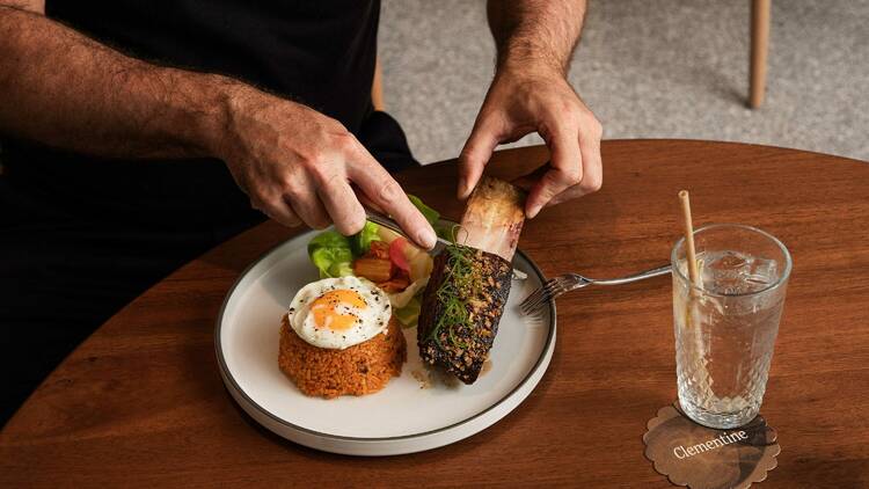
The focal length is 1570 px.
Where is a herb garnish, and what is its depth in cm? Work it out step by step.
Pixel: (455, 292)
Edge pixels: (442, 348), (464, 246)
Size in the image = sqrt((464 - 442)^2 + (348 - 246)^2) = 104 px
True size: about 7.9 cm
Depth = focal length * true size / size in the image = 1570 * 7.9 / 104 = 119.3 cm
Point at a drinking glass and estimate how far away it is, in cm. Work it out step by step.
Pixel: (727, 321)
Edge pixels: (717, 428), (738, 226)
Size in the image = sqrt((738 - 717)^2 + (428 - 226)^2) = 203 px
True size: about 14.5 cm
Depth = focal length * true size / size in the image = 1570 * 14.5 / 203 = 112.1 cm
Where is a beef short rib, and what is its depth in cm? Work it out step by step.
Pixel: (470, 282)
Edge pixels: (445, 367), (503, 182)
Size in the image = sqrt((503 - 445)^2 + (367 - 182)^2) = 194 px
True size: about 14.8 cm
Depth = focal length * true size / size in the image = 1570 * 14.8 / 194 = 119.8 cm
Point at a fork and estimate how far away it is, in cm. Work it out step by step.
Pixel: (578, 283)
Edge pixels: (519, 305), (669, 267)
Size in the image = sqrt((669 - 519)^2 + (305 - 267)^2) = 155 px
True size: about 12.2 cm
Depth = focal length * true size / size in the image = 1570 * 12.2 / 155 = 123.6 cm
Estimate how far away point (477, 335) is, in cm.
118.0
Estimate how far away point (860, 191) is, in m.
1.336
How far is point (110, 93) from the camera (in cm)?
132.0
